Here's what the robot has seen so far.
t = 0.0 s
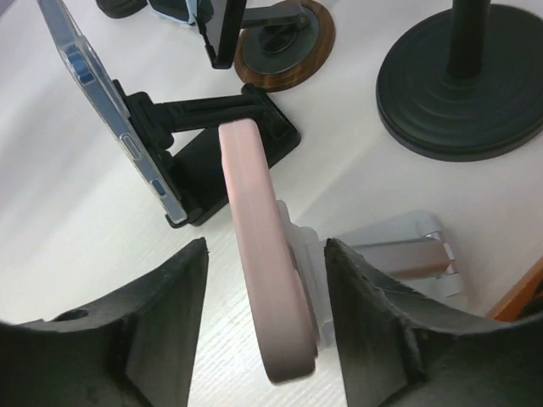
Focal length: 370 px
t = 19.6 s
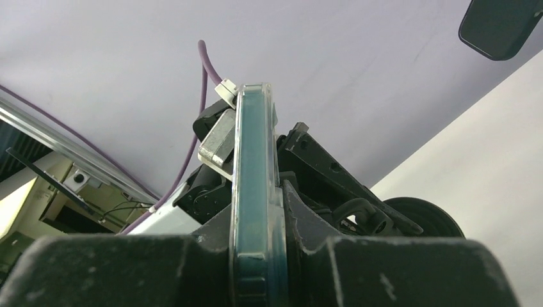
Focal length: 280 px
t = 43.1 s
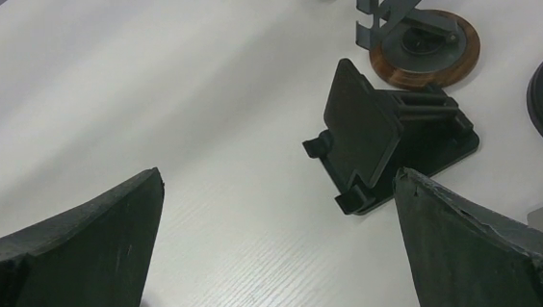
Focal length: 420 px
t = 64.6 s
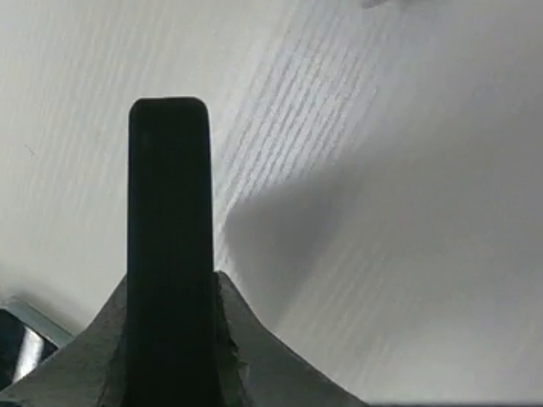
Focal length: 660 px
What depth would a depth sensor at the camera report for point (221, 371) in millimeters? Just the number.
90

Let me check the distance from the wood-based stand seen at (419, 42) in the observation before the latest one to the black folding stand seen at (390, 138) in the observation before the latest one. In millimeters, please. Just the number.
153

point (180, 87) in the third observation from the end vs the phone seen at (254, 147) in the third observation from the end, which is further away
point (180, 87) in the third observation from the end

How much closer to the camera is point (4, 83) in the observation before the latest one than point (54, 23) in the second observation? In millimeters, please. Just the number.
81

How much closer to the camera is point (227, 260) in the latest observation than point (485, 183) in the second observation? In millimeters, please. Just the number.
198

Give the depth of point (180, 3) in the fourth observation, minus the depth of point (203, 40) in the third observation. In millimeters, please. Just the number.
-199

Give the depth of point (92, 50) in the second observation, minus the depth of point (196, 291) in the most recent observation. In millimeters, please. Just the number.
506

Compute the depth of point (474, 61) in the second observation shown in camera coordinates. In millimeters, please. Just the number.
582

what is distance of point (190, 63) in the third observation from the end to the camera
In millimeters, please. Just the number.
606

